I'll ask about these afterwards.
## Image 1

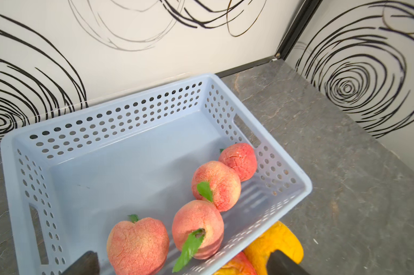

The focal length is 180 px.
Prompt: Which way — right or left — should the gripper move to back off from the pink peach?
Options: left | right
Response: right

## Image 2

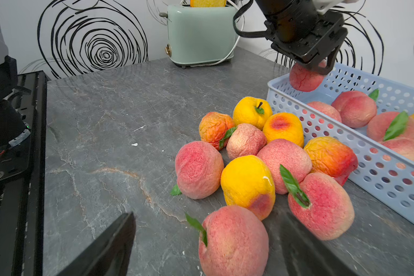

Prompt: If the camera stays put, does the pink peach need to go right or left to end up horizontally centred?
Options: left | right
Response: left

